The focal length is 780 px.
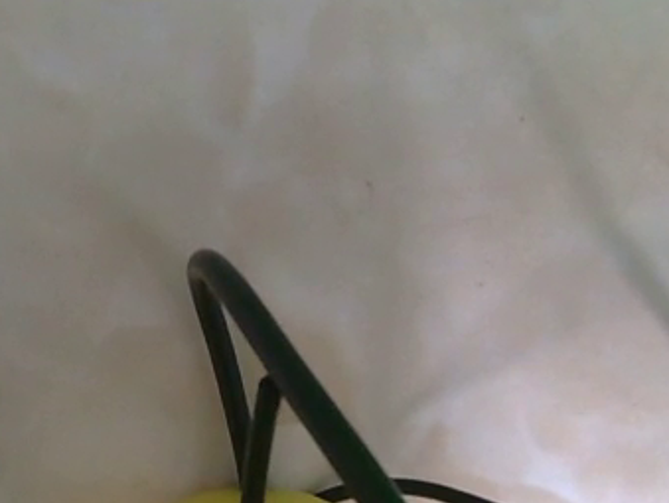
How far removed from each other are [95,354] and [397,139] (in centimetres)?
3.9

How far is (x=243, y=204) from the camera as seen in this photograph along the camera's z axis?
0.260 feet

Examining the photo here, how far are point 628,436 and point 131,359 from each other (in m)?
0.065

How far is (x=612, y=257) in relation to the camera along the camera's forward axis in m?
0.094

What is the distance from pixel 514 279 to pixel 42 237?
2.06 inches

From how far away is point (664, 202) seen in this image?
0.093 m

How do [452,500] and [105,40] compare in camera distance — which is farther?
[452,500]

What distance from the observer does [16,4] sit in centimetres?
6.6

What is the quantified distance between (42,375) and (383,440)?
4.1 cm

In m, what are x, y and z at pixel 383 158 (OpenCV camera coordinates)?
(0.005, -0.010, 0.082)

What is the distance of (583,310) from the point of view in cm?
9.6

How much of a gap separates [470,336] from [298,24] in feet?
0.135

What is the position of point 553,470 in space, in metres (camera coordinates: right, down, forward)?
(0.028, 0.028, 0.104)

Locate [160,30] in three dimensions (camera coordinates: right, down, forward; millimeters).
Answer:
(-16, -21, 71)

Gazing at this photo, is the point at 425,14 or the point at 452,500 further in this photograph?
the point at 452,500

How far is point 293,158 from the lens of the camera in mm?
79

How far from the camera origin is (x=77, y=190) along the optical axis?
7.4 centimetres

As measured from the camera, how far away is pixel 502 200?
8.7cm

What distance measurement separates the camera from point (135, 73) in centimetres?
7.1

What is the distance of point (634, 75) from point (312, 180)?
3.6cm

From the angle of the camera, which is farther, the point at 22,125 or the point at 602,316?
the point at 602,316
